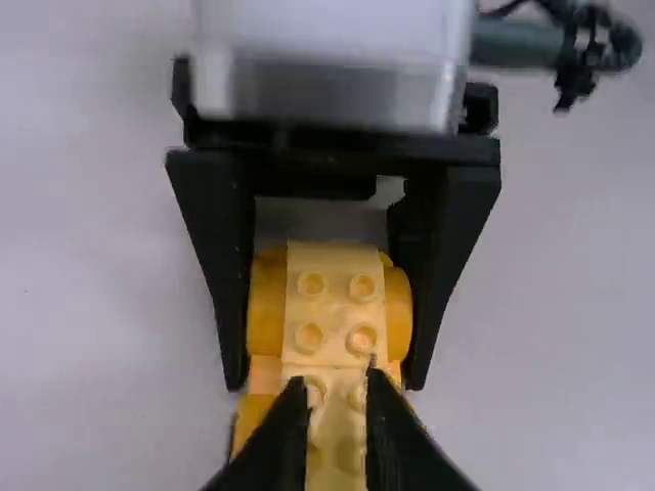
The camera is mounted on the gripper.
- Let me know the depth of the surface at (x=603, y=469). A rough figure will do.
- roughly 15 cm
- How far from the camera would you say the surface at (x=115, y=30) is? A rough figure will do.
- roughly 22 cm
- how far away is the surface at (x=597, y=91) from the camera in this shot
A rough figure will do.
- roughly 26 cm
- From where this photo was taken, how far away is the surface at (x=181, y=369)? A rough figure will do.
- roughly 15 cm
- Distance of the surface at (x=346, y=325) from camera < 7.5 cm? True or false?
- false
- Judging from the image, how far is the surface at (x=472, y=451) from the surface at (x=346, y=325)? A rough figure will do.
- roughly 7 cm
